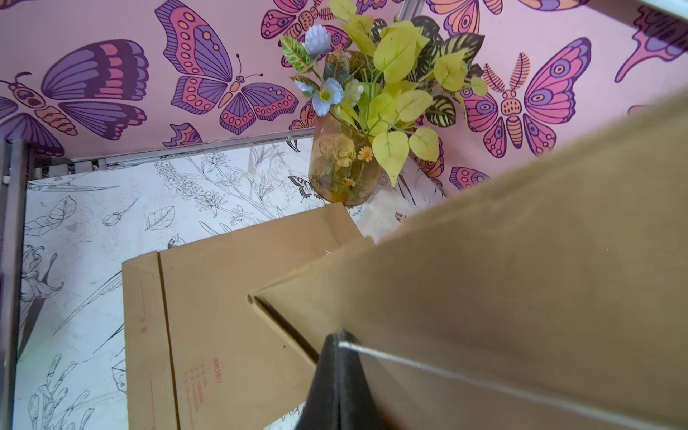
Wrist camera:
Q1. How much is the distance from point (x=213, y=77) to point (x=118, y=403) (centimeters)? Format: JSON
A1. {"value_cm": 46.6}

Q2. How much is the distance from point (x=404, y=41) to point (x=361, y=27) (centimeters)? Format: JSON
A2. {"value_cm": 6.0}

Q3. How much is the distance from point (x=272, y=258) to point (x=76, y=290) (centimeters)? Format: JSON
A3. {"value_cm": 23.0}

Q4. If you measured from the camera, would point (x=76, y=290) or point (x=118, y=403) be closer? Format: JSON
A4. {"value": "point (x=118, y=403)"}

Q5. What's the camera depth reading for point (x=361, y=27) (centimeters)? Format: JSON
A5. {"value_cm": 32.1}

Q6. Camera distance of point (x=404, y=41) (centimeters)? Format: JSON
A6. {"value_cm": 31.2}

Q7. Which is nearer in depth, point (x=213, y=77) or point (x=272, y=258)? Format: JSON
A7. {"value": "point (x=272, y=258)"}

